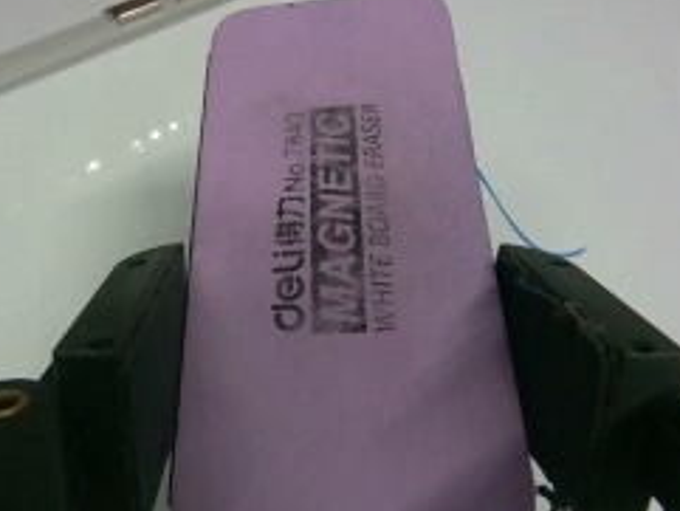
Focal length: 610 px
depth at the purple eraser at (x=342, y=283): 9 cm
farther from viewpoint the spot at (x=12, y=368) vs the spot at (x=317, y=340): The spot at (x=12, y=368)
farther from camera (the spot at (x=447, y=509) vs the spot at (x=328, y=153)): The spot at (x=328, y=153)
the spot at (x=55, y=399) camera distance: 7 cm
